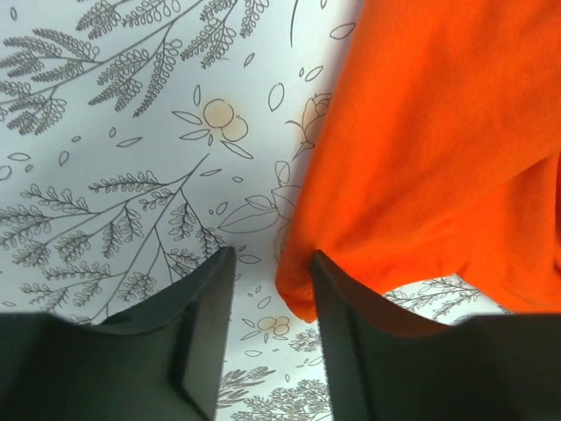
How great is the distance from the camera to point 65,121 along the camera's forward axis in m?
0.115

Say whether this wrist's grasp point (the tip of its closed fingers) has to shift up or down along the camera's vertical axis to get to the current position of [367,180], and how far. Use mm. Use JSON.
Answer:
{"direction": "up", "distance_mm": 31}

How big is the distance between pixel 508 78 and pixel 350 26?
62 millimetres

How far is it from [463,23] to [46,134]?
14.6 cm

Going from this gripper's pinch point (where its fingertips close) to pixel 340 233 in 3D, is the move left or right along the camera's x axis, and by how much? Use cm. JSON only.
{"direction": "right", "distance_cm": 3.0}

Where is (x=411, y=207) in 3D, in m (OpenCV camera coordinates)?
(0.056, -0.003, 0.140)

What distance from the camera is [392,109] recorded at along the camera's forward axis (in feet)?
0.409

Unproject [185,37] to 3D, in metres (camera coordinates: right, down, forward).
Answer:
(-0.028, -0.056, 0.109)

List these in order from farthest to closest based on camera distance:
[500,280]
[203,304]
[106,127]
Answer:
1. [500,280]
2. [106,127]
3. [203,304]

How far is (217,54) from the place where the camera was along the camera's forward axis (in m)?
0.113

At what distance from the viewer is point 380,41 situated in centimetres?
11.1

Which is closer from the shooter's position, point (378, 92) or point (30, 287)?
point (378, 92)

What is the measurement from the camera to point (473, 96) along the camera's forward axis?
125 mm

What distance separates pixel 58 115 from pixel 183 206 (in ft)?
0.172

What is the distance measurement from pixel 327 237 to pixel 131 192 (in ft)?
0.263

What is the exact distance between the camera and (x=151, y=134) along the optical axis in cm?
12.2

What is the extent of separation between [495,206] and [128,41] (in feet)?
0.529

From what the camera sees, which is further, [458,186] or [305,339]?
[305,339]

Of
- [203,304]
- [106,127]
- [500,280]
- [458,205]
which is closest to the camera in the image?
[203,304]

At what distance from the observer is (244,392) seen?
0.658 ft

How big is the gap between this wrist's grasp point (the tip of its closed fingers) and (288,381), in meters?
0.096

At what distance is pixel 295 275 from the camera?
0.153m

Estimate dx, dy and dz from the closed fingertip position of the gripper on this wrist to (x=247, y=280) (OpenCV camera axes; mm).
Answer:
(-11, 13, 11)

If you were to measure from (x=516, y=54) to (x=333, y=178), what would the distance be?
0.253 feet

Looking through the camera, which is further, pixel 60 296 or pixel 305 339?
pixel 305 339

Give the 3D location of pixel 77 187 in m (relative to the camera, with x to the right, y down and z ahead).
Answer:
(-0.073, -0.010, 0.127)

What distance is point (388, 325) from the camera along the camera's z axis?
69mm
